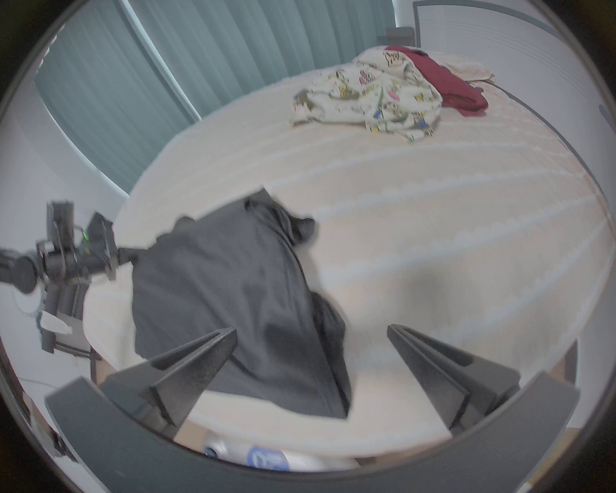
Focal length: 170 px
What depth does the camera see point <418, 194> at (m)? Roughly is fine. 0.17 m
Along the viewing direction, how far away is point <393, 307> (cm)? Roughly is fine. 13 cm
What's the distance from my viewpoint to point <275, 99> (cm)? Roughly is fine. 51 cm
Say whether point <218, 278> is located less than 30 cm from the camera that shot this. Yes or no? Yes
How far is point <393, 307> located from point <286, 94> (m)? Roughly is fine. 0.77 m
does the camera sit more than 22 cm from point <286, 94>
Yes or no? Yes
